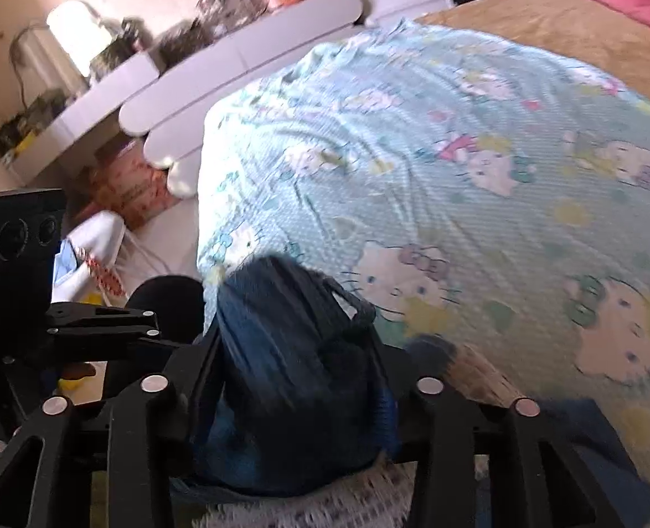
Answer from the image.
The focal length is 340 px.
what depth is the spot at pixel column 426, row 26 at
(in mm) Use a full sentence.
The camera sees the spot at pixel column 426, row 26 at a depth of 644 millimeters.
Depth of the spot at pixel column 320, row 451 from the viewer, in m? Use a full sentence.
The spot at pixel column 320, row 451 sits 0.099 meters from the camera.
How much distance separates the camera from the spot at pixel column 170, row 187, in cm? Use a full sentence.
The spot at pixel column 170, row 187 has a depth from the camera of 147.6 centimeters.
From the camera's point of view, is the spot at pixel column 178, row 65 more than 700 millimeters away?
yes
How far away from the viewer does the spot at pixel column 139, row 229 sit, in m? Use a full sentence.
The camera sees the spot at pixel column 139, row 229 at a depth of 1.597 meters.
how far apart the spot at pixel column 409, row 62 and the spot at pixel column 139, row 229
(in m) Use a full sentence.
The straight-line distance between the spot at pixel column 409, row 62 and the spot at pixel column 139, row 229 is 1.569 meters.
